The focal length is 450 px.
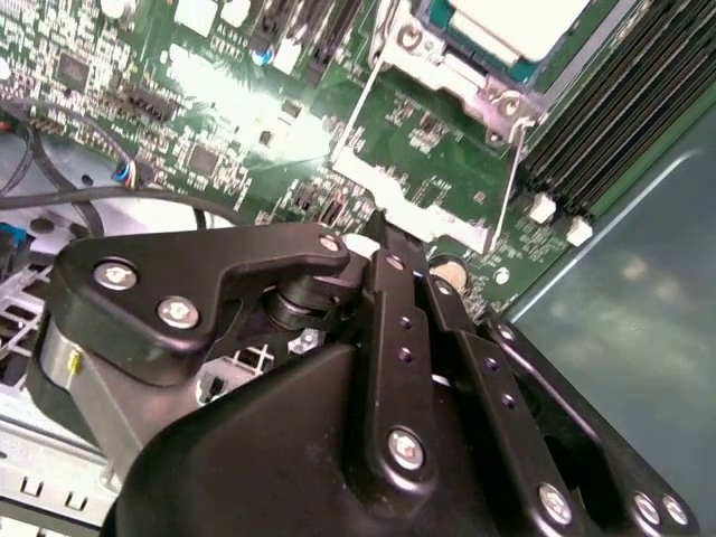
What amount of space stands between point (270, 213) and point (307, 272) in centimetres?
10.6

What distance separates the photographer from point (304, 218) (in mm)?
205

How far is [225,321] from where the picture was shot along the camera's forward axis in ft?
0.315

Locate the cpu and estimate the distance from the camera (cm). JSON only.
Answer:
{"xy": [515, 22], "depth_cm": 15.1}

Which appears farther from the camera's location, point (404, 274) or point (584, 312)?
point (584, 312)

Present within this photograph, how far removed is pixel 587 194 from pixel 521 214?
1.09 inches

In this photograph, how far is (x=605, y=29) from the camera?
0.157m

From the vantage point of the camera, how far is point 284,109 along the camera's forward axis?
179mm

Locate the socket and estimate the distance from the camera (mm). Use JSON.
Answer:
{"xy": [492, 100], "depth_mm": 168}

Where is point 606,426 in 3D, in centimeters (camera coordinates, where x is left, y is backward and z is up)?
(-5.6, -9.8, -3.6)

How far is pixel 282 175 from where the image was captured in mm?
194

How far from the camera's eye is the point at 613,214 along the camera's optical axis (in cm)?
19.2

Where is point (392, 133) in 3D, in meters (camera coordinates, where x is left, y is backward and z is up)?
(-0.015, -0.182, 0.054)

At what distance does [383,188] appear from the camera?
13.9 cm

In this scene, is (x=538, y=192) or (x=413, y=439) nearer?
(x=413, y=439)

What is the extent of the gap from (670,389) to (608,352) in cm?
6.3

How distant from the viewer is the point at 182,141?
188 millimetres

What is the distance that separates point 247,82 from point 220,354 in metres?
0.122

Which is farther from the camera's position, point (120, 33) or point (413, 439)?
point (120, 33)
